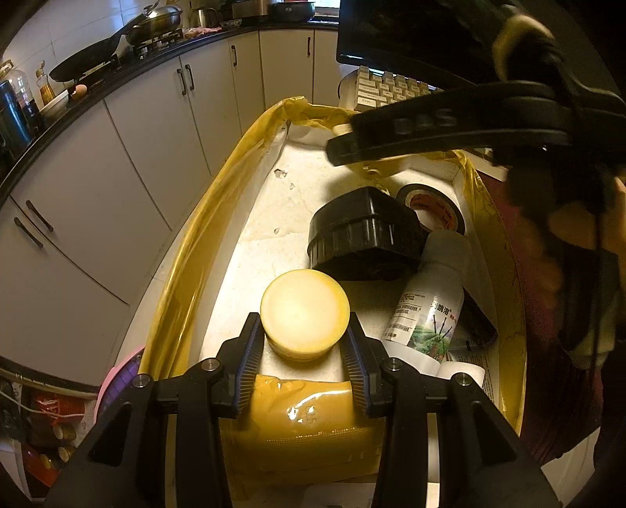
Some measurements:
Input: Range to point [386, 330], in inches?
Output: Depth: 4.0 in.
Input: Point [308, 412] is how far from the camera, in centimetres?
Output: It's roughly 7.6 cm from the lens.
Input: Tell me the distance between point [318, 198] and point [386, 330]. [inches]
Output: That's roughly 4.2 in.
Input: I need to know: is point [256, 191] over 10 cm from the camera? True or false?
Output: true
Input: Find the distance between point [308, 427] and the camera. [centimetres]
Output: It's about 7.2 cm away.
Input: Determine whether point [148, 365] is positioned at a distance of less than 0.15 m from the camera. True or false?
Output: true
